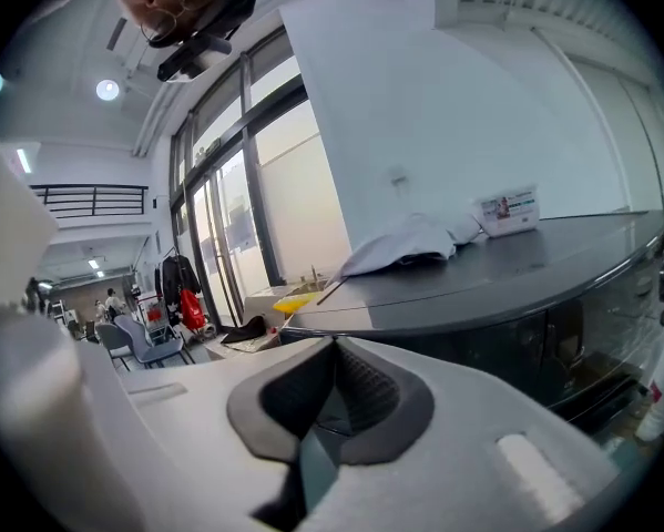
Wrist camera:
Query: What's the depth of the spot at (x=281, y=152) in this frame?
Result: 1.421 m
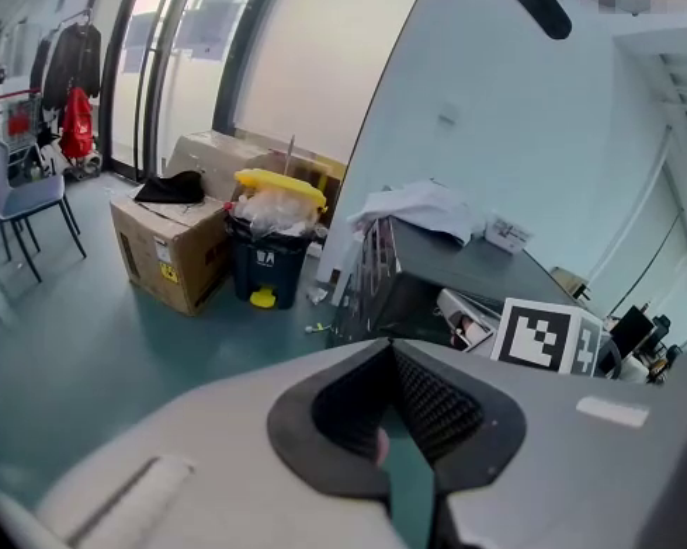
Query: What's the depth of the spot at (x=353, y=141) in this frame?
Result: 1.163 m
